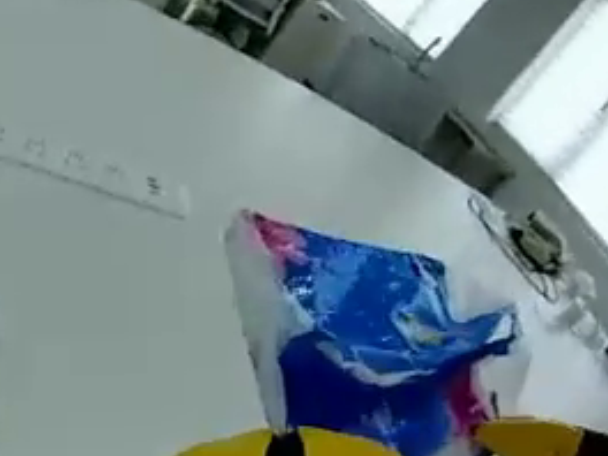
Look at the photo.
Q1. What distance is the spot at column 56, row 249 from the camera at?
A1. About 33.1 centimetres

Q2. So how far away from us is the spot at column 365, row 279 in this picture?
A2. About 20.1 centimetres

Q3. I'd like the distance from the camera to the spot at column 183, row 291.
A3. About 39.2 centimetres

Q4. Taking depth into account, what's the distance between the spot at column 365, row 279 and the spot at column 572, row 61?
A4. About 280.5 centimetres

